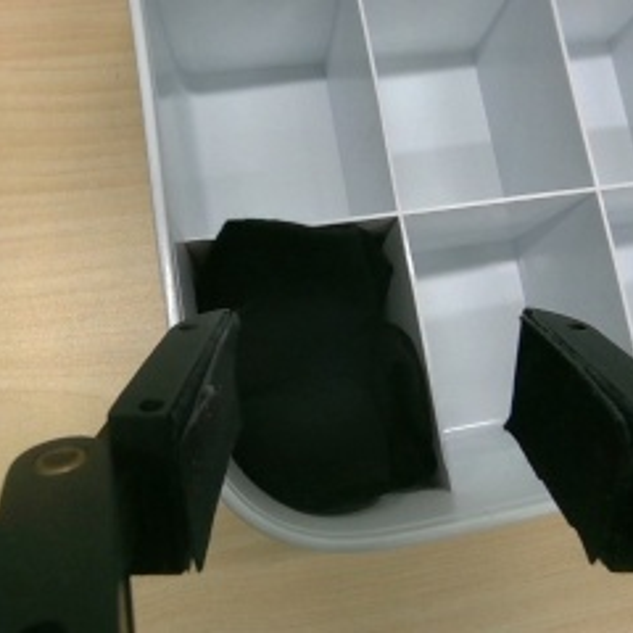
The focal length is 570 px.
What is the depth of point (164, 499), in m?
0.070
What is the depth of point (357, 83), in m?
0.180
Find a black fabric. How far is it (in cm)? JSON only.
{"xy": [336, 447], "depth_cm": 14.2}
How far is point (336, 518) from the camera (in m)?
0.137
